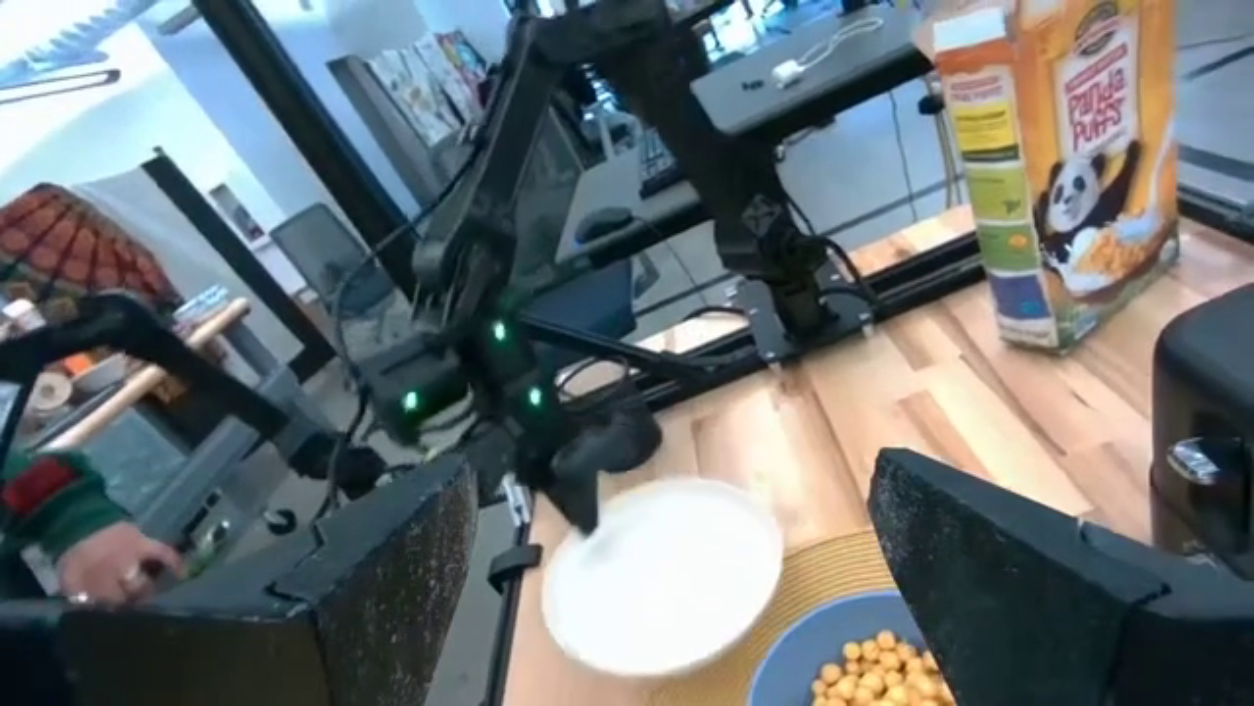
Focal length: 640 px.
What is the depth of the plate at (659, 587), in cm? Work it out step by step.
Actual size ≈ 18.3 cm
Opposite edges: (572, 656), (755, 502)
Size in pixels = √((755 - 572)² + (656 - 502)²) = 239 px
Depth = focal length × actual size / size in pixels = 640 × 18.3 / 239 = 49.0 cm
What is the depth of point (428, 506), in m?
0.08
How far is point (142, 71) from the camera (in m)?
3.96
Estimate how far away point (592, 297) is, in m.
1.95
